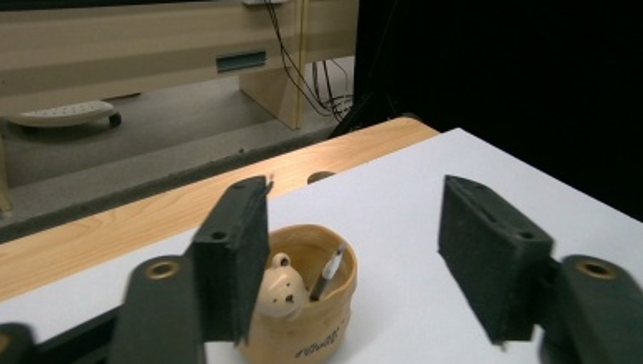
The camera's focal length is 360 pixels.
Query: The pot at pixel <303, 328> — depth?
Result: 21.4 cm.
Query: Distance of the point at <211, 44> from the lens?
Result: 134.0 cm.
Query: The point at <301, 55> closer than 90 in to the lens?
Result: Yes.
